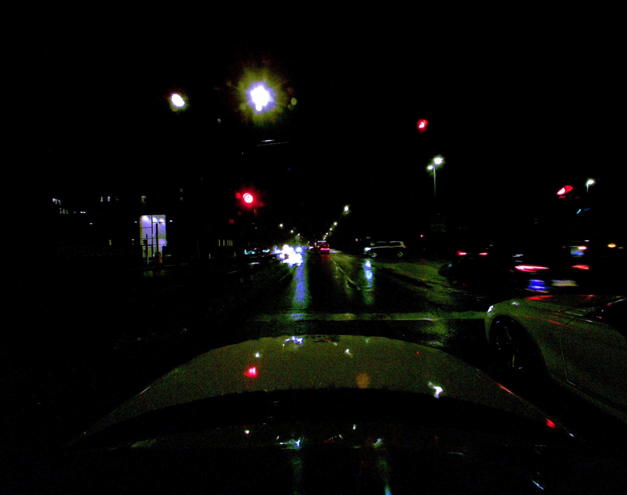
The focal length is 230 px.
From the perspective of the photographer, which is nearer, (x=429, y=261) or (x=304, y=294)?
(x=304, y=294)

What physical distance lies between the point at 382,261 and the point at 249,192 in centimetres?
1546

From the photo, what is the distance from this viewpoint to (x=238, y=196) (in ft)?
28.7

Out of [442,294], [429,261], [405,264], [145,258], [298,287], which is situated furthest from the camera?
[145,258]

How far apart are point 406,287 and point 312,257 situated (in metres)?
34.1

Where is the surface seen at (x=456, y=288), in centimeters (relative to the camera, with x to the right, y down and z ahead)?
(476, 145, 806)

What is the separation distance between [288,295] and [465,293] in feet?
18.2

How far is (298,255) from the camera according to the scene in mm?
42213

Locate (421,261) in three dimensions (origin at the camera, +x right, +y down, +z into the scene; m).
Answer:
(8.58, 1.28, 19.45)

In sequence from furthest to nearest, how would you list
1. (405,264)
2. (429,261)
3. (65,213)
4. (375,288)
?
(429,261), (405,264), (375,288), (65,213)

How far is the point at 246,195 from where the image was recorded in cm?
875

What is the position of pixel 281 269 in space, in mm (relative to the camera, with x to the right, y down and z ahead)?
(-2126, 1333, 13695)

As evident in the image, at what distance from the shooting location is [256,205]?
901 cm

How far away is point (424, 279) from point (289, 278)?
6.17 m

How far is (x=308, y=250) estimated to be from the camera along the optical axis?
42.4 meters

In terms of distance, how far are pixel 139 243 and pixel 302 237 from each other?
2341 centimetres

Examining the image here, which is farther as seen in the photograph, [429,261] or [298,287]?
[429,261]

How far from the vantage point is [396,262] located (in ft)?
63.6

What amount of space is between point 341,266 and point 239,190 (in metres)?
10.2

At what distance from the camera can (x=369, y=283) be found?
9.74m

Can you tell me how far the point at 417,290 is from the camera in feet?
26.0

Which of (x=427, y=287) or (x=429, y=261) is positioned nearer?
(x=427, y=287)

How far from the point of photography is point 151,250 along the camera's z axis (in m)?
34.3
